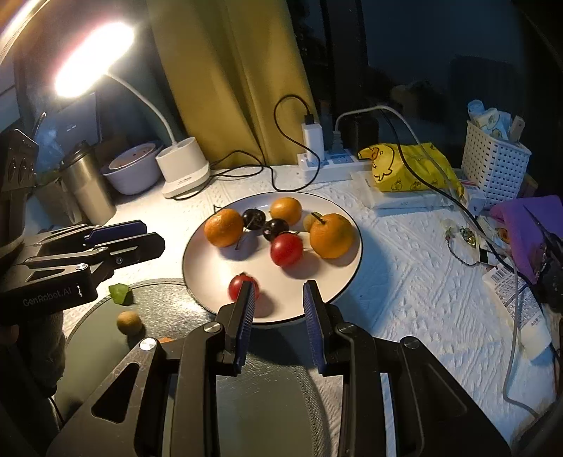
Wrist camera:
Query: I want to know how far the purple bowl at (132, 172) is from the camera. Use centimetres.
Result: The camera is 34.5 centimetres from the purple bowl at (132, 172).
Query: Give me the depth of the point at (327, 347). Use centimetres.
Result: Roughly 7.0 centimetres.
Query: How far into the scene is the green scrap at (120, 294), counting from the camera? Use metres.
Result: 0.206 metres from the camera.
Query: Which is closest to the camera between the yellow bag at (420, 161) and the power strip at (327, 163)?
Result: The yellow bag is the nearer one.
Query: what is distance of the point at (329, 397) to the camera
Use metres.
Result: Roughly 0.119 metres.
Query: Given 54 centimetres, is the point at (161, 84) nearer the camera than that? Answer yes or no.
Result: yes
